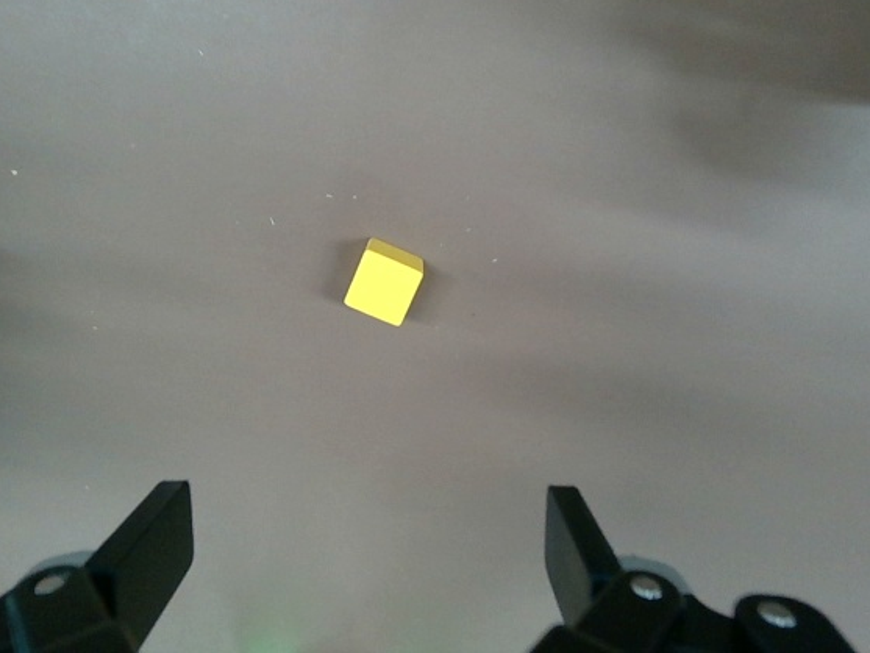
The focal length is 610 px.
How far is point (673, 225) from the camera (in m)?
0.512
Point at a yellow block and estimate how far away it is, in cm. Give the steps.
Location: (388, 274)
Opposite edges: (372, 314), (399, 250)
Size in the image = √((399 - 372)² + (314 - 250)²) = 69 px
Physical size ≈ 5.7 cm
Distance = focal length × physical size / size in the image = 610 × 5.7 / 69 = 50.4 cm
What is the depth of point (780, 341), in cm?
54.0
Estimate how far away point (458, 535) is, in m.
0.601
